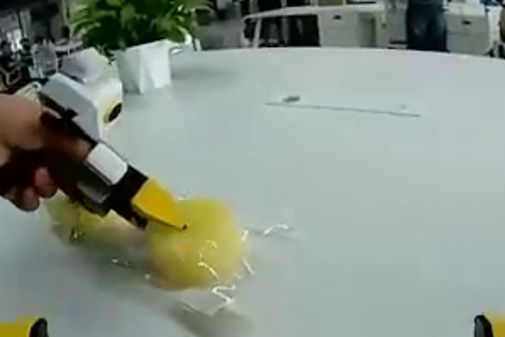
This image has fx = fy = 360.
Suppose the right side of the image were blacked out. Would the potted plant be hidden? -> no
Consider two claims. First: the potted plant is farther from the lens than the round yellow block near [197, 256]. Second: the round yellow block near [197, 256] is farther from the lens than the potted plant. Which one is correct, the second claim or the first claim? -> the first claim
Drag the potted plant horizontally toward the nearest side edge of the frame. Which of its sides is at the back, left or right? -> right
